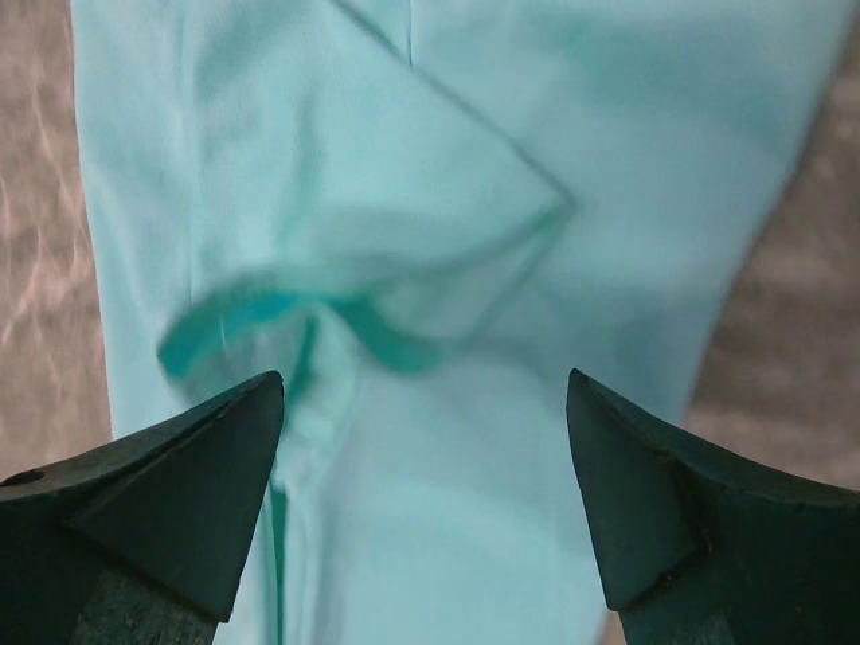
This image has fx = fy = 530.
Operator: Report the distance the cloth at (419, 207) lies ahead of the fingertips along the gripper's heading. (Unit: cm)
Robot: 6.2 cm
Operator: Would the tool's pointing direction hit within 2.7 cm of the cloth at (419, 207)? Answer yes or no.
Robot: yes
